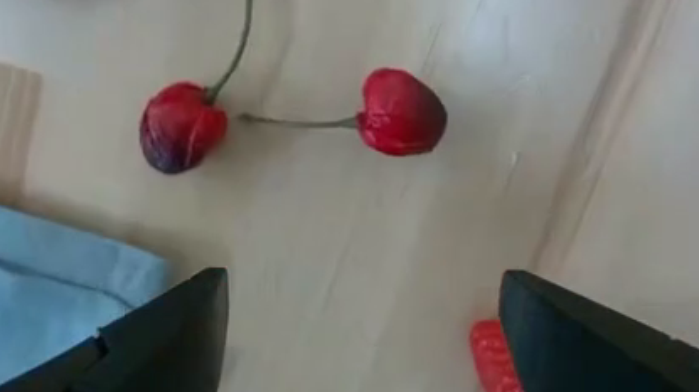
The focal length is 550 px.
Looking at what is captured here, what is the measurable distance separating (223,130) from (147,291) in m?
0.049

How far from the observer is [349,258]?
5.97 inches

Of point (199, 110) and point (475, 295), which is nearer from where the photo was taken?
point (199, 110)

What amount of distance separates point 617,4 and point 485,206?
58 millimetres

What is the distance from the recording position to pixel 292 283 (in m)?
0.154

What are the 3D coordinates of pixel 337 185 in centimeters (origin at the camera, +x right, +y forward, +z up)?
(-0.3, 14.7, 0.3)

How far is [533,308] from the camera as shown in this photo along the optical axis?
94 millimetres

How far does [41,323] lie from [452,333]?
0.116m

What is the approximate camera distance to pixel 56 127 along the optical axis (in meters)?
0.146

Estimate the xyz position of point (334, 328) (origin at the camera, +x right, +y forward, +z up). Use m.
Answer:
(-0.005, 0.157, -0.038)

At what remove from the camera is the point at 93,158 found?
148mm

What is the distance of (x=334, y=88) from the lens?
14.1cm

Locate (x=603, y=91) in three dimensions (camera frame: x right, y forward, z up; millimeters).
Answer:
(63, 139, 26)

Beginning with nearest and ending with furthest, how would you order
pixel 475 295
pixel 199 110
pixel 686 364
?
pixel 686 364
pixel 199 110
pixel 475 295

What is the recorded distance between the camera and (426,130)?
0.126 meters

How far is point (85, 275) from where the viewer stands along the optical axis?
0.146 metres

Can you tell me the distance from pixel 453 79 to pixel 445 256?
4.7cm

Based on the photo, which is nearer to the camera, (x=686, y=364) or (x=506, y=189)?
(x=686, y=364)

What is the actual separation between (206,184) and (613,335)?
0.106 meters

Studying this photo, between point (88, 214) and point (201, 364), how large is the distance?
0.085 metres

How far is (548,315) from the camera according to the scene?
0.295 feet

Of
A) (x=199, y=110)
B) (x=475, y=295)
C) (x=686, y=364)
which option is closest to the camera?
(x=686, y=364)

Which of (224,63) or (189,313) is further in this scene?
(224,63)
